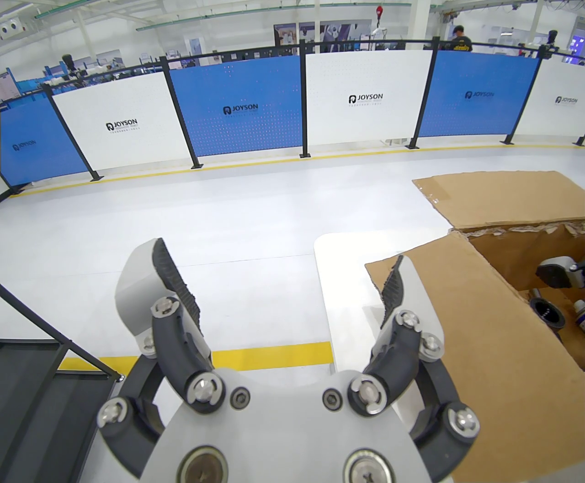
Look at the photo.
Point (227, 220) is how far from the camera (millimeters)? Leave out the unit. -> 1758
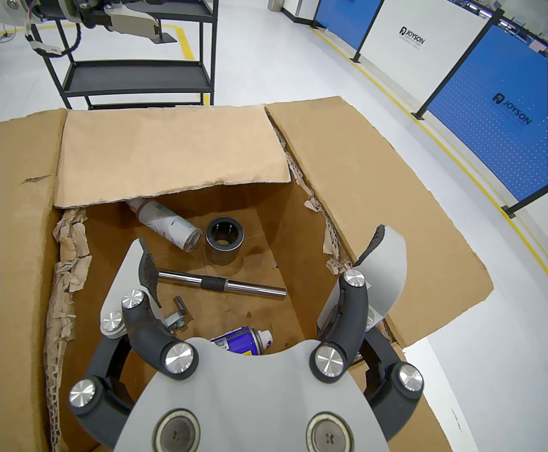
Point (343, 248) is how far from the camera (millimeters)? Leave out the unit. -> 191
